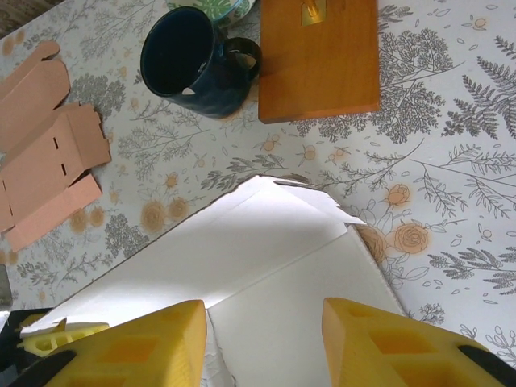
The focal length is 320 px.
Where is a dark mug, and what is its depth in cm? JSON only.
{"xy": [192, 66], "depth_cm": 36.1}
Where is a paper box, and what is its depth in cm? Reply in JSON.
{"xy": [52, 145], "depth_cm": 47.6}
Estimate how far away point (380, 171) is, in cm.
29.2
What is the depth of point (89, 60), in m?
0.492
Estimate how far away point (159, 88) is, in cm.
32.0
